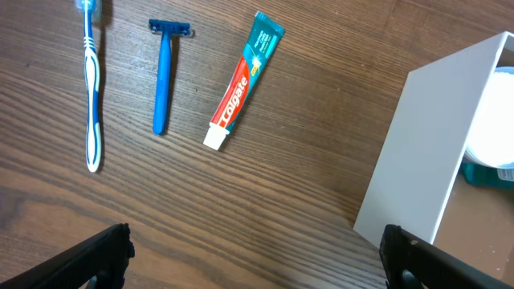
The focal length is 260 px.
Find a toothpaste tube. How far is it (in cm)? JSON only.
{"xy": [267, 33], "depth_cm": 26.2}
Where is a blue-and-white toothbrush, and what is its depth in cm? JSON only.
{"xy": [93, 141], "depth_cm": 25.5}
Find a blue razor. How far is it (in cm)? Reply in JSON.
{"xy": [170, 28], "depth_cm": 25.6}
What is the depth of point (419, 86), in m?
0.25
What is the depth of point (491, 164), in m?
0.20
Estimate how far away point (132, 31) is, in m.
0.26
